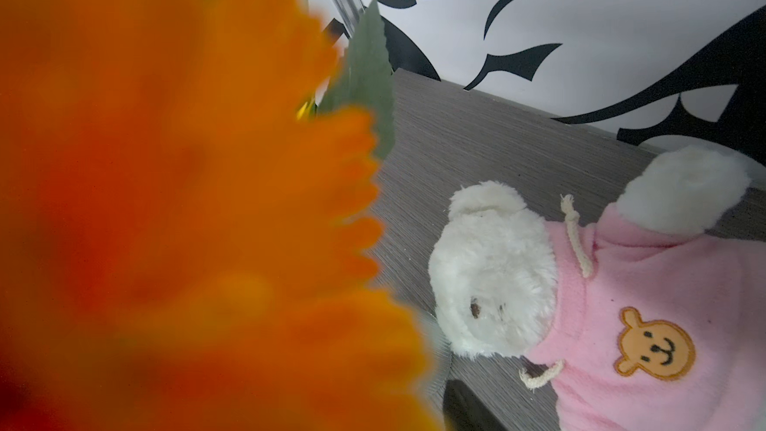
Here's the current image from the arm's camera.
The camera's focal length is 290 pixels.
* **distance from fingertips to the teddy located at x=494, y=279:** 15 centimeters.
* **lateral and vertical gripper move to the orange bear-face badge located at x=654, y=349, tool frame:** Right: 17 centimeters, down: 5 centimeters.
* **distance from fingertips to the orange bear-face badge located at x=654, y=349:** 19 centimeters.
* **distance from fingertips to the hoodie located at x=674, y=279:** 20 centimeters.
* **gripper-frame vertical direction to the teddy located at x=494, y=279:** Down.
